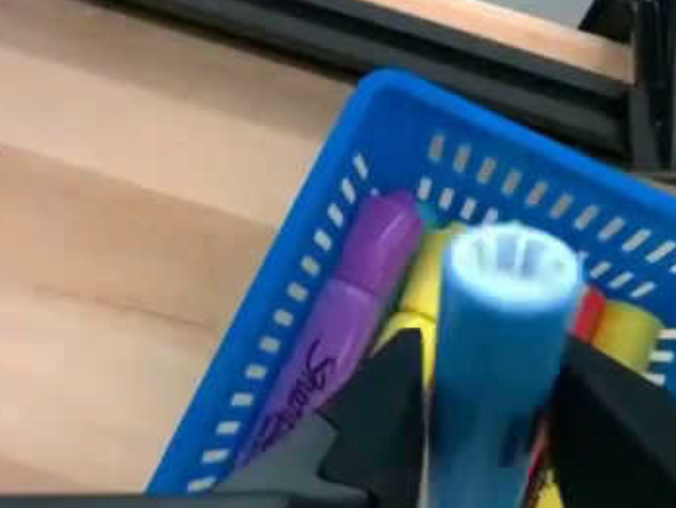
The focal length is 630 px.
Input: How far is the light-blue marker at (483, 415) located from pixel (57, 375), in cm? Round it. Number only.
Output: 16
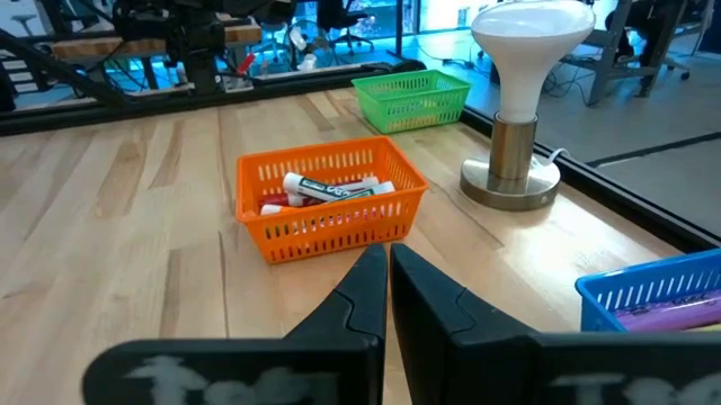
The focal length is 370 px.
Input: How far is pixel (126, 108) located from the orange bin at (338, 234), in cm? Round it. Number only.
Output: 54
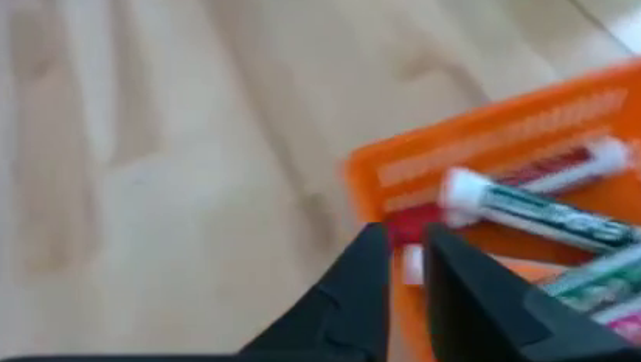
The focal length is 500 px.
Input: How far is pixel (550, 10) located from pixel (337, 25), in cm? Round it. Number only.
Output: 14
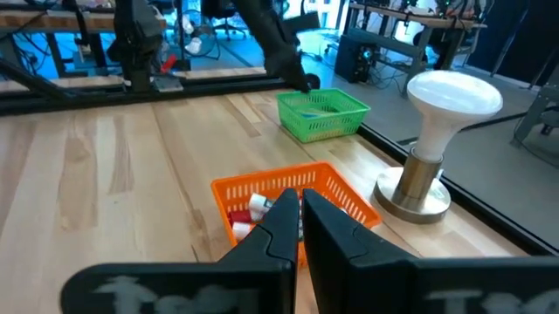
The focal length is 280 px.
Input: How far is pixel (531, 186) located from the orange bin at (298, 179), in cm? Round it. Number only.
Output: 237
